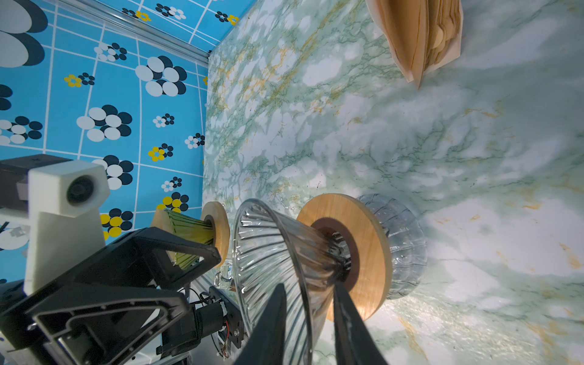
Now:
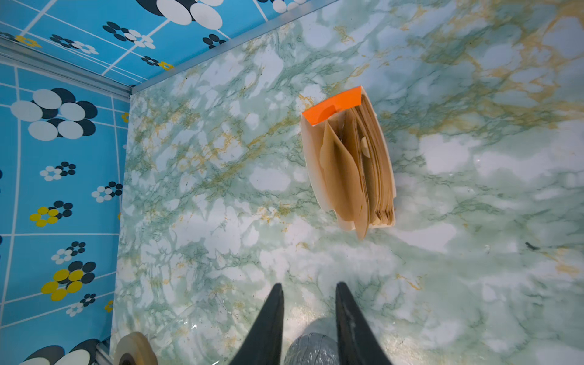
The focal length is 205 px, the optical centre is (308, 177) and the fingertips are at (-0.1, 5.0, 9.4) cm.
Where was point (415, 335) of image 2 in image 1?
[492, 171]
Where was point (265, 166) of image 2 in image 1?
[317, 60]
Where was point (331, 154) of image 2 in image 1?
out of view
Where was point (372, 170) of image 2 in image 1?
out of view
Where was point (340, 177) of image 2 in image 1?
out of view
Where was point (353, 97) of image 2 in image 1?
out of view
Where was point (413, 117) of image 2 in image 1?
out of view
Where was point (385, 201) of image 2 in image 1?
[448, 2]
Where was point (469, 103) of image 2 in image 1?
out of view
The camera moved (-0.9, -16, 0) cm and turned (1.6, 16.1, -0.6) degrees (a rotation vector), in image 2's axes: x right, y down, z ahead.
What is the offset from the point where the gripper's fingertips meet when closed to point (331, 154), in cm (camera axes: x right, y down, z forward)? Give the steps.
Match in image 1: out of view, so can't triangulate
Depth by eye ≈ 18.2 cm
Right of the camera ≈ 2.1 cm
Down from the camera ≈ -1.9 cm
From the fingertips = (right, down, depth) - fingertips = (2.1, -1.9, 18.2) - (-0.1, 5.0, 9.4) = (2.2, -6.9, 8.8) cm
Between the fingers? no
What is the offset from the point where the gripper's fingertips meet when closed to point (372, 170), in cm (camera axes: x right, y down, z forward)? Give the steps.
Match in image 1: out of view, so can't triangulate
Depth by eye ≈ 18.6 cm
Right of the camera = (x - centre x) · depth / focal length = (372 - 308) · 18.6 / 205 = 5.8 cm
Down from the camera = (y - centre y) · depth / focal length = (170 - 177) · 18.6 / 205 = -0.6 cm
From the fingertips = (right, down, depth) - fingertips = (5.8, -0.6, 18.6) - (-0.1, 5.0, 9.4) = (5.9, -5.6, 9.2) cm
Between the fingers? no
